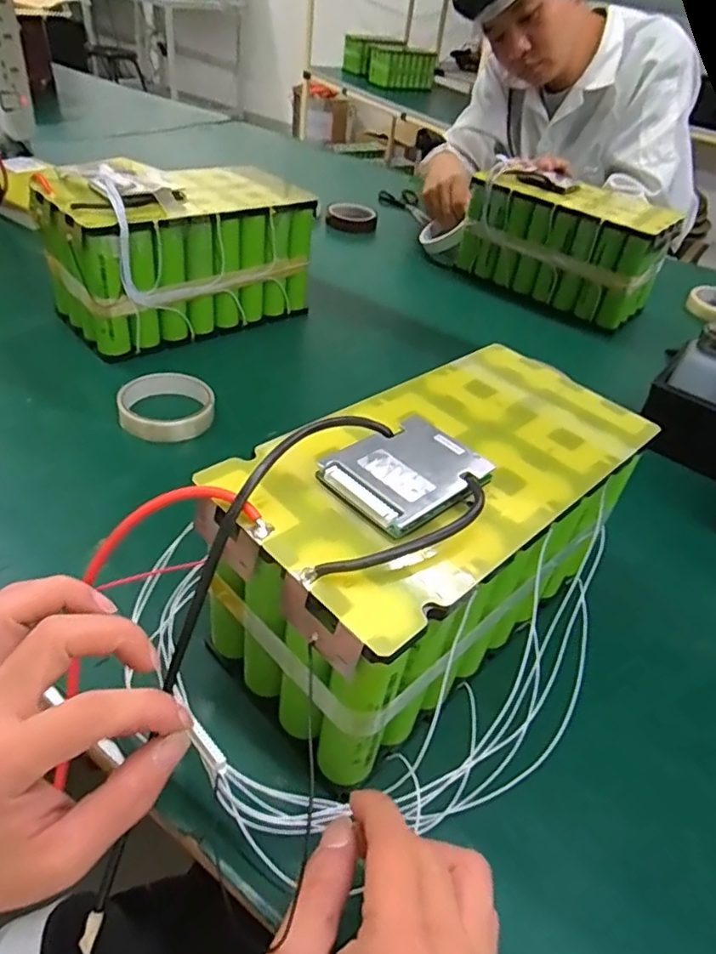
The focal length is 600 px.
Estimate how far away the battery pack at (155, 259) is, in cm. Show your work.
Edges: (30, 211), (317, 211)
Real span ≈ 33.7 cm
Span in pixels = 317 - 30 = 287 px
Distance from the camera = focal length * real span / span in pixels = 600 * 33.7 / 287 = 70.5 cm
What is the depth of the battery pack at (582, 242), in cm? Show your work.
Edges: (467, 212), (657, 277)
Real span ≈ 29.4 cm
Span in pixels = sqrt((657 - 467)^2 + (277 - 212)^2) = 201 px
Distance from the camera = focal length * real span / span in pixels = 600 * 29.4 / 201 = 87.8 cm
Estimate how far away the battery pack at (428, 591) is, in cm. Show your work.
Edges: (252, 693), (568, 377)
Real span ≈ 28.6 cm
Span in pixels = sqrt((568 - 252)^2 + (693 - 377)^2) = 447 px
Distance from the camera = focal length * real span / span in pixels = 600 * 28.6 / 447 = 38.4 cm
